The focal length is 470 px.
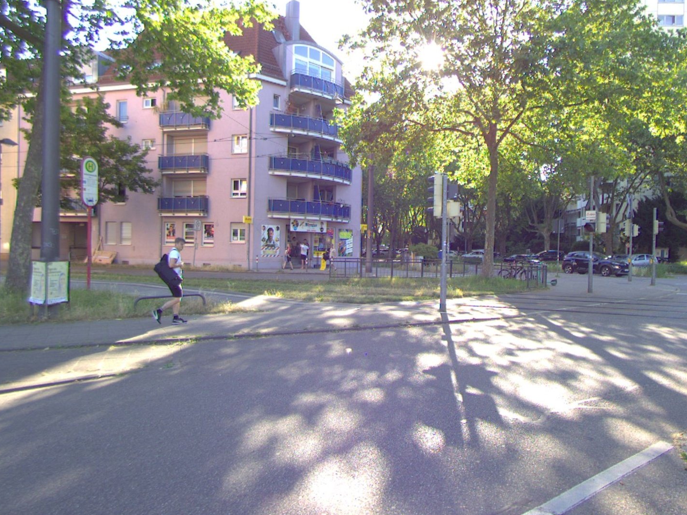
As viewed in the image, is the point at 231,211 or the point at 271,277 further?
the point at 231,211

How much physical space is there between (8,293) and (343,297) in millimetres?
8178

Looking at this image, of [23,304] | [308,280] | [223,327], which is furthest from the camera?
[308,280]

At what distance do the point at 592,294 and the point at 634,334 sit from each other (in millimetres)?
8142

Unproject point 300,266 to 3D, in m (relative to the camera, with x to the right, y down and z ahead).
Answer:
(-2.72, 0.54, 30.73)

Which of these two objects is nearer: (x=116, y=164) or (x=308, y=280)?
(x=308, y=280)

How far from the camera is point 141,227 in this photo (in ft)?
111

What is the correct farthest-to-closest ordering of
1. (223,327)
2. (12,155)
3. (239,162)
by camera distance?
(12,155) > (239,162) > (223,327)

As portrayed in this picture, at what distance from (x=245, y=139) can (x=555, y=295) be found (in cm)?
2214

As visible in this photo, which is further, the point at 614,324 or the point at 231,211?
the point at 231,211

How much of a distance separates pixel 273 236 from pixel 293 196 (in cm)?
417

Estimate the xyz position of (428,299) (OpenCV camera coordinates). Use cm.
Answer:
(259, 122, 1423)

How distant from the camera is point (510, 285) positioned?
1809cm

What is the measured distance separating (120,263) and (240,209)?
7.81 m

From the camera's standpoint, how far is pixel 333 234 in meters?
35.2

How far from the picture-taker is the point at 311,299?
13802 mm

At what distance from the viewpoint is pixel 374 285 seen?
17.2m

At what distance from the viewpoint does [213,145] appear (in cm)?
3184

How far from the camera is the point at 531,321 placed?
10.1m

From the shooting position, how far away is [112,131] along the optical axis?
34.6 metres

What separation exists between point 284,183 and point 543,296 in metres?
23.0

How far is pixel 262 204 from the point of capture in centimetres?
3144

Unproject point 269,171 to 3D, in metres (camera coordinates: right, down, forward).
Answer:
(-4.79, -5.47, 31.63)
